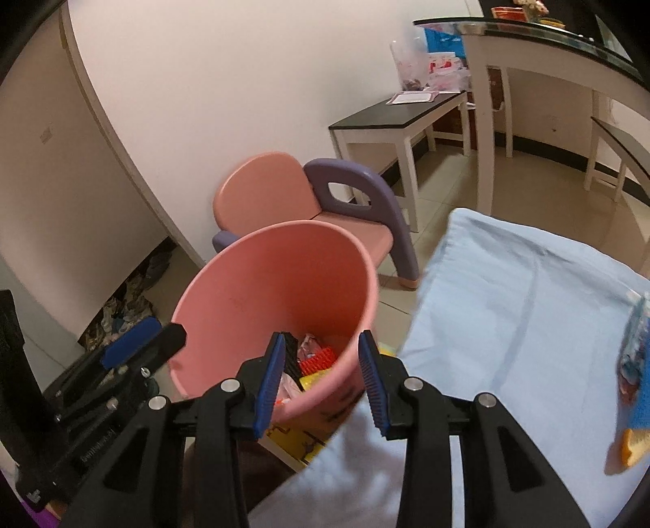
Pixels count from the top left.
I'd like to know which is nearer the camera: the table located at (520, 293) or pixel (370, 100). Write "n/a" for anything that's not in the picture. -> The table located at (520, 293).
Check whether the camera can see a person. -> No
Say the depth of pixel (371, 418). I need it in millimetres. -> Its depth is about 144 millimeters.
